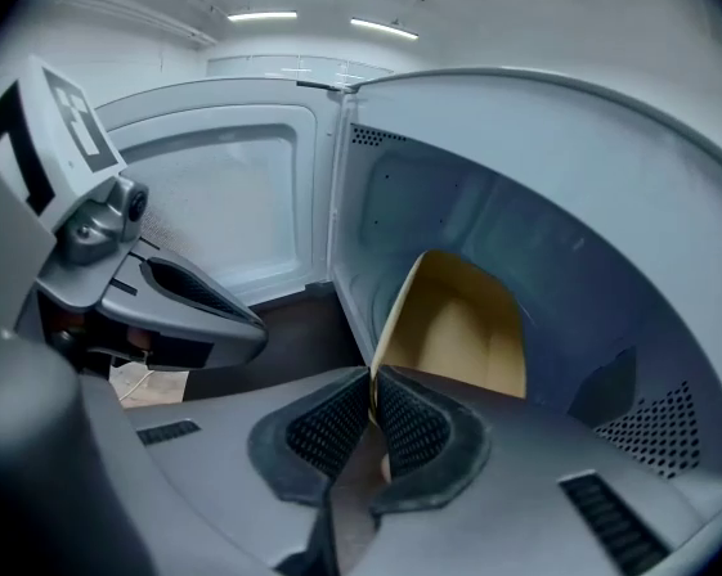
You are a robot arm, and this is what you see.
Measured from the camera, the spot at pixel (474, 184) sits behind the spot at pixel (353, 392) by 16 centimetres.
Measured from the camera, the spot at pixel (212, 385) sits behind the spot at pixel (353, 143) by 3 centimetres.
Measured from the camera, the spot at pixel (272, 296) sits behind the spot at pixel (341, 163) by 9 centimetres.
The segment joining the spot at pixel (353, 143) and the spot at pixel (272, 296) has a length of 21 centimetres.
